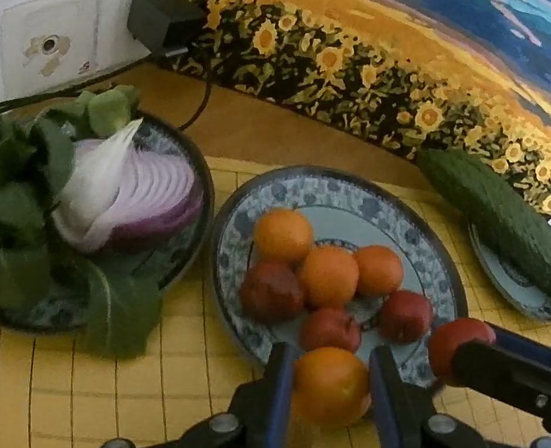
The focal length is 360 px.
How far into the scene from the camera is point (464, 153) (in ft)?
0.997

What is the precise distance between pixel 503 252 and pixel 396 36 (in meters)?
0.226

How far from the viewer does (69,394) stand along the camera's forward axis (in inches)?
5.47

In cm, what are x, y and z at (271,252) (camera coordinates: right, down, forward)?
(-0.2, 1.6, 19.5)

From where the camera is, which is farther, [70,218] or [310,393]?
[70,218]

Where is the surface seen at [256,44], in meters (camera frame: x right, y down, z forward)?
(-0.022, -0.167, 0.307)

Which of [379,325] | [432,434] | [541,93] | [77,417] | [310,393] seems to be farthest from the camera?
[541,93]

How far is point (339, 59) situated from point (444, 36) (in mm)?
97

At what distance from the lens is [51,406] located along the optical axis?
0.132 m

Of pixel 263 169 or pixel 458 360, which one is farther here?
pixel 263 169

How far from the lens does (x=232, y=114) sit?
317 millimetres

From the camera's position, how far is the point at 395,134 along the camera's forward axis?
0.340 metres

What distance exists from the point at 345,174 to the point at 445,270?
0.103 m

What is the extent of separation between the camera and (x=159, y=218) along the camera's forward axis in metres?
0.156

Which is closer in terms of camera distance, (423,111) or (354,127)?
(423,111)

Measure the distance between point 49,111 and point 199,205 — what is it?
10.6 cm

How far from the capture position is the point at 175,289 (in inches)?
7.52

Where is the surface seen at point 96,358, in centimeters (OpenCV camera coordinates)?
(-9.2, 6.3, 15.5)

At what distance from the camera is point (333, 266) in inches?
7.31

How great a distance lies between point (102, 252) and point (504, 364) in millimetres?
176

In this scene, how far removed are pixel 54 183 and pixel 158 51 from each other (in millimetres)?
181

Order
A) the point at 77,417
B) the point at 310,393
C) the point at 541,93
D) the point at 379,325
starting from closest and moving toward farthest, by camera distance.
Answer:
the point at 310,393 < the point at 77,417 < the point at 379,325 < the point at 541,93

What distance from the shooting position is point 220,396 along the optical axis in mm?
161
